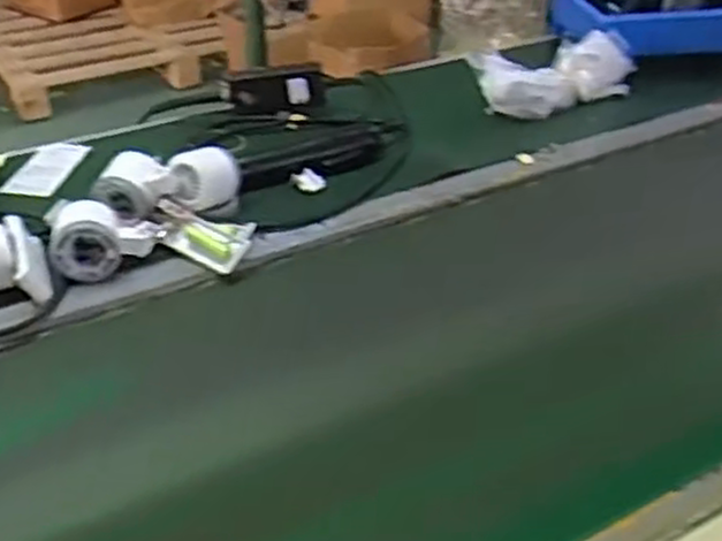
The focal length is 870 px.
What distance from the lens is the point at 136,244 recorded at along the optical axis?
31.52 inches

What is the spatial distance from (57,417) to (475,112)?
64.7 cm

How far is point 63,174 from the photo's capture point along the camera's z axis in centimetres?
96.1

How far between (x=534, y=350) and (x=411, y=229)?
0.667ft

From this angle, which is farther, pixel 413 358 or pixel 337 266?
pixel 337 266

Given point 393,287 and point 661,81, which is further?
point 661,81

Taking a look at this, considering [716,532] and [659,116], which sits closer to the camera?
[716,532]

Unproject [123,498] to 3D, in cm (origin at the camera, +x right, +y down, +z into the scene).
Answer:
(-16.4, 15.8, 60.3)

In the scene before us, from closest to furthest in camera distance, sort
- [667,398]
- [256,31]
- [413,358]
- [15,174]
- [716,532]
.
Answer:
[716,532] < [667,398] < [413,358] < [15,174] < [256,31]

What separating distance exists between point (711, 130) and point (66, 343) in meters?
0.791

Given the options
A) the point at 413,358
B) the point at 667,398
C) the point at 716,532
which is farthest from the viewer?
the point at 413,358

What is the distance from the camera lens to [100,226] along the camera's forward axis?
30.82 inches

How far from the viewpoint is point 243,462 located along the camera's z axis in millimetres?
640

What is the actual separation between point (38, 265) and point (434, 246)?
0.372 m

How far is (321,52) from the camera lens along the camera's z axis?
2687 mm

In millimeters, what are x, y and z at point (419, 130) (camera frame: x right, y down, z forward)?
(69, -165, 1025)

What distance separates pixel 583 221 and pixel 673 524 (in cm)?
42.3

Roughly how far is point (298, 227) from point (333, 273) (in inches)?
2.79

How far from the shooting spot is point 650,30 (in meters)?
1.146

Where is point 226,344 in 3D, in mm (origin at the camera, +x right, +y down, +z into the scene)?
(-119, 66, 769)

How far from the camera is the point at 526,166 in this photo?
0.973 meters

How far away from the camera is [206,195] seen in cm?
85.8

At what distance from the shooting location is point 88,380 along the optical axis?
71.6 cm
